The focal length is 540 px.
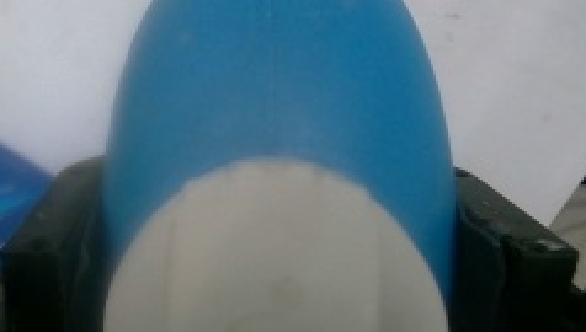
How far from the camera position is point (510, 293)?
0.079 meters

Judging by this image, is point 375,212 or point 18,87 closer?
point 375,212

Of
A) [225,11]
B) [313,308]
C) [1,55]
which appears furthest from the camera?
[1,55]

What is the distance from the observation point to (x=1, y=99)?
38.6 cm

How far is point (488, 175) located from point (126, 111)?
32.8 centimetres

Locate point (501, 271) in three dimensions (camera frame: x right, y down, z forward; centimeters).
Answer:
(2.8, 1.5, 7.9)

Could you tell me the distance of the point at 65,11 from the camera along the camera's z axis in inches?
14.71

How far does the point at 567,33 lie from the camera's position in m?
0.359

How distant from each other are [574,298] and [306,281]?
42mm

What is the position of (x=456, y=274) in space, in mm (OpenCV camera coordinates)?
(26, 17, 90)

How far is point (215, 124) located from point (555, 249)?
0.049 meters

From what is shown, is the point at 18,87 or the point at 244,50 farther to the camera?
the point at 18,87

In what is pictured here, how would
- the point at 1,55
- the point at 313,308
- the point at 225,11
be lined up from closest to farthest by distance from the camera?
the point at 313,308, the point at 225,11, the point at 1,55

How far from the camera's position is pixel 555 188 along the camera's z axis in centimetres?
37.2

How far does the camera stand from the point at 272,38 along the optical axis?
8.0cm

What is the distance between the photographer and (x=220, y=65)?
7.7 cm

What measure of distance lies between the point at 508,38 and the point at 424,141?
12.13 inches

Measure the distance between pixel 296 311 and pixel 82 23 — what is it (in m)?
0.369

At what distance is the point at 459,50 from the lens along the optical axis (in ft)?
1.192

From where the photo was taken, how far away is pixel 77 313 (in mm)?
73

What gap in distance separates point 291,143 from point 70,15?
0.360m

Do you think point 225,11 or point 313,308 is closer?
point 313,308

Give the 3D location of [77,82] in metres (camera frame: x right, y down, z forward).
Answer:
(-0.160, -0.063, 0.380)
